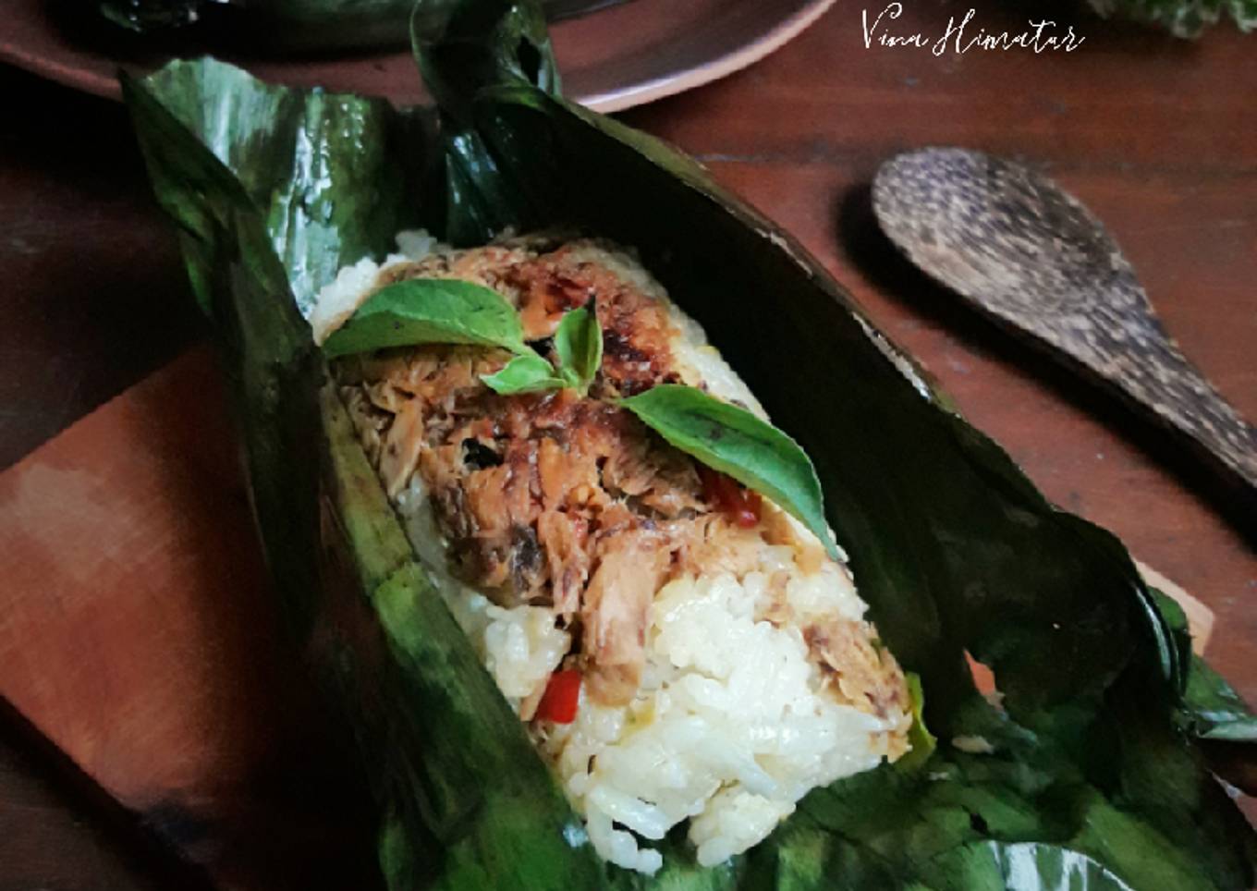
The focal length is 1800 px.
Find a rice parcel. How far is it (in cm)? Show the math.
Location: (617, 559)
Edges: (401, 238), (793, 806)
Apparent span = sqrt((793 - 401)**2 + (806 - 238)**2) = 690 px
Physical span ~ 11.0 cm
Distance from the camera = focal length * physical span / apparent span = 1800 * 11.0 / 690 = 28.7 cm
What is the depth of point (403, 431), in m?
0.30
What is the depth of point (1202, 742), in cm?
27.6
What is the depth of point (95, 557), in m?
0.33
